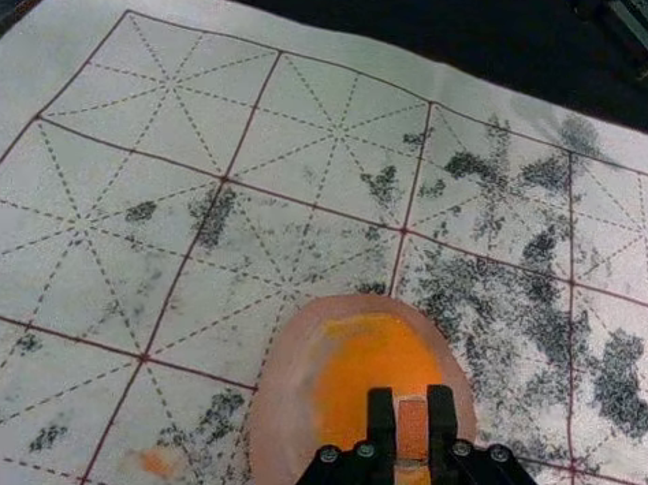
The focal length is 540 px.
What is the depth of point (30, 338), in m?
0.222
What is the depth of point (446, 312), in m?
0.271
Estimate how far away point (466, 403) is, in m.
0.235
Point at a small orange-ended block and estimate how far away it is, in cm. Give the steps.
Pixel: (412, 425)
Edge pixels: (412, 399), (412, 459)
Size in the image = 459 − 399 = 60 px
True size ≈ 1.6 cm
Distance from the camera = focal length × true size / size in the image = 540 × 1.6 / 60 = 14.4 cm
